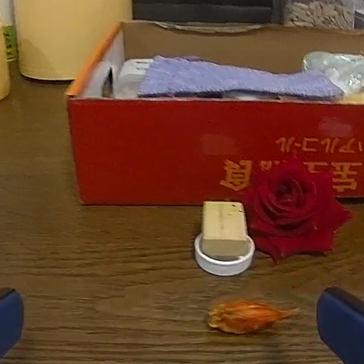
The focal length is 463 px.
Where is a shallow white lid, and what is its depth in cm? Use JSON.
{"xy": [221, 265], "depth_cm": 22.3}
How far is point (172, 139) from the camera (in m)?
0.255
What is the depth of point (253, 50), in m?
0.451
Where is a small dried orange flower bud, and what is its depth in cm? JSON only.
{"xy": [248, 315], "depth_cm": 19.0}
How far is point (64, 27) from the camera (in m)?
0.466
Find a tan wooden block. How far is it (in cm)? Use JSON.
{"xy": [223, 228], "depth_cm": 22.7}
